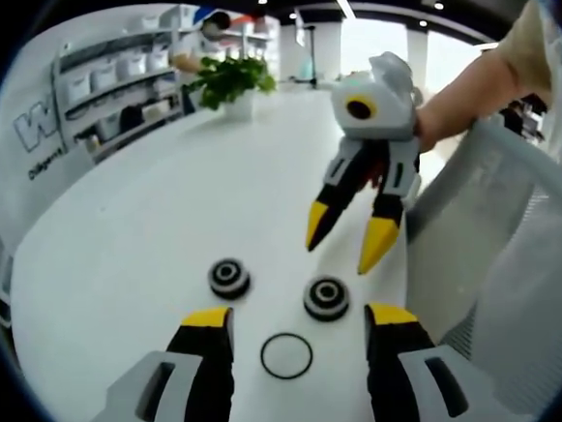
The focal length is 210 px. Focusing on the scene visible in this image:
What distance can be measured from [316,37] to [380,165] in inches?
222.83

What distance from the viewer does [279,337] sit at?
0.158 metres

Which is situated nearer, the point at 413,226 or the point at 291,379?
the point at 291,379

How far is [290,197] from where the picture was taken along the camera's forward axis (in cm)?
32.0

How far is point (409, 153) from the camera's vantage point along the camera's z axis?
0.153m

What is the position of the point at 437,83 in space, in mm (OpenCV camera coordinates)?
(3568, -3005, 3048)

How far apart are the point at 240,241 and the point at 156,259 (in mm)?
123

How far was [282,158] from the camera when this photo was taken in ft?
1.433

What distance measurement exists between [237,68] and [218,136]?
290 millimetres

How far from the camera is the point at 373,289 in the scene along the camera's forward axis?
0.184 meters

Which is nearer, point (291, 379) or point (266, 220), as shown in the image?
point (291, 379)

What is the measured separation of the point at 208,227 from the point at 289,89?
6.040 feet

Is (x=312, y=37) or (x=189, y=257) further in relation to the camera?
(x=312, y=37)

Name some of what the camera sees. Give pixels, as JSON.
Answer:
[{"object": "loose black rubber ring", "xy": [287, 356]}]

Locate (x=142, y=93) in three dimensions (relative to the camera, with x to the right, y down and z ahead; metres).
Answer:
(-1.825, -1.507, 1.899)

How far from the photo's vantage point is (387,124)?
15.2 centimetres

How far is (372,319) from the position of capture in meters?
0.084

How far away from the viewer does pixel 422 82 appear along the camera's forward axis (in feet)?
11.024
